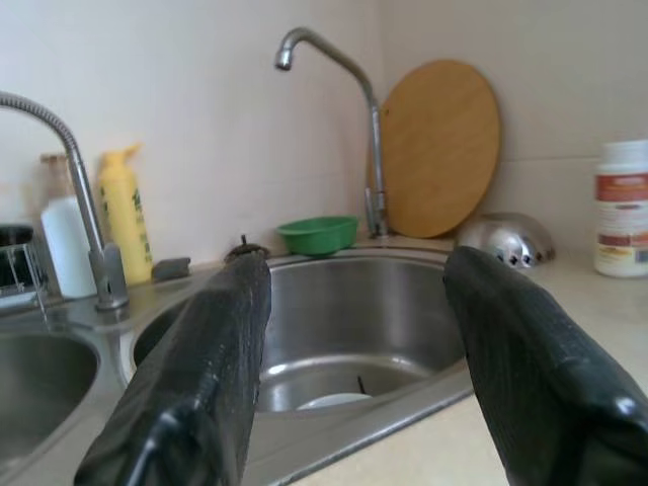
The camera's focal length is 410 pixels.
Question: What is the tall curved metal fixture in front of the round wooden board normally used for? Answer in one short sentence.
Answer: It is a faucet, used to run water into the sink.

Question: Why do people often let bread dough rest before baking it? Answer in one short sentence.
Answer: Resting gives the yeast time to make the dough rise.

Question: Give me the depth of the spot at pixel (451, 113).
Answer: Looks like 25.0 in.

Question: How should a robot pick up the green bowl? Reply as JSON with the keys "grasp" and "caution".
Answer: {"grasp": "pinch the rim gently from above", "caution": "keep it level in case there is something inside"}

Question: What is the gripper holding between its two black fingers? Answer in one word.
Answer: Nothing

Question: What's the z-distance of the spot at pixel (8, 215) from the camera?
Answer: Its depth is about 21.2 in.

